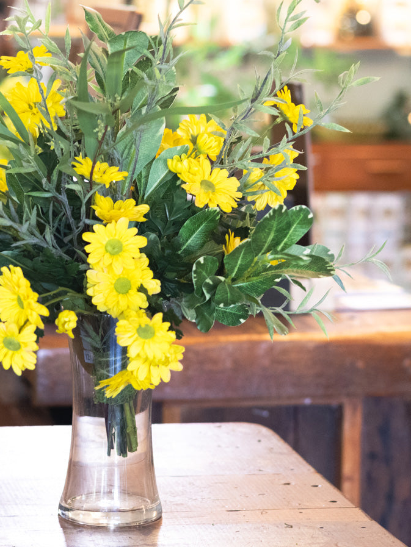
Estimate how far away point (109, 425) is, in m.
2.346
